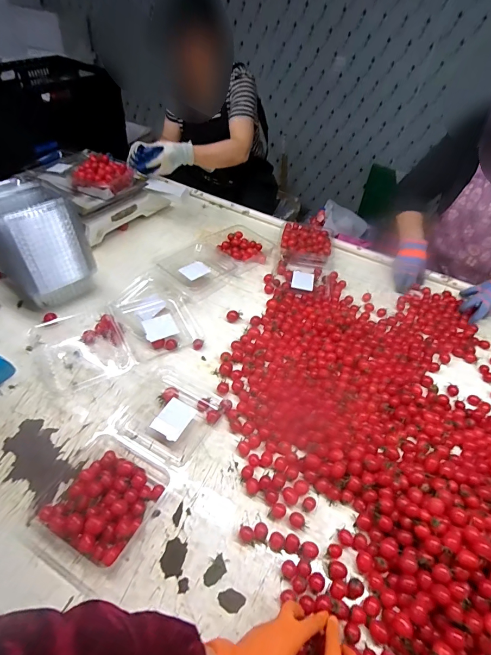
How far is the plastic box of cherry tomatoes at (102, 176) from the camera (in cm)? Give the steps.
Endpoints: (73, 169), (134, 179)
Physical size ≈ 18.8 cm
Size in pixels = √((134 − 73)² + (179 − 169)²) = 62 px
Focal length ≈ 360 px
Distance = focal length × physical size / size in pixels = 360 × 18.8 / 62 = 109.2 cm
